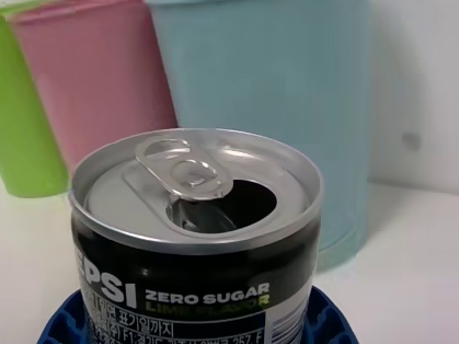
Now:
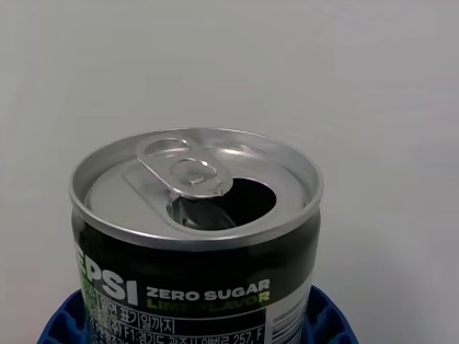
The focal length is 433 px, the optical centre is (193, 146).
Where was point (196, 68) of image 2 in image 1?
out of view
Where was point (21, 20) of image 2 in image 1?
out of view
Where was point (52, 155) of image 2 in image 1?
out of view
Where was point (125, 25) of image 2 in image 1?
out of view
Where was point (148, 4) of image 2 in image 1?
out of view
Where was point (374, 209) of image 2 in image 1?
out of view
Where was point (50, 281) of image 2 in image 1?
out of view
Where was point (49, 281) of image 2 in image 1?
out of view
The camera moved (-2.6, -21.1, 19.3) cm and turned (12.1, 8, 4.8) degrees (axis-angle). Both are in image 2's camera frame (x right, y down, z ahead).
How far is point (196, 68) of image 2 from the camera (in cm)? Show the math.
Same point in image 1: out of view, so can't triangulate
Depth by eye ≈ 19.5 cm
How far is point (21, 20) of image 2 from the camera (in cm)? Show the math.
Same point in image 1: out of view, so can't triangulate
Depth by eye ≈ 22.5 cm
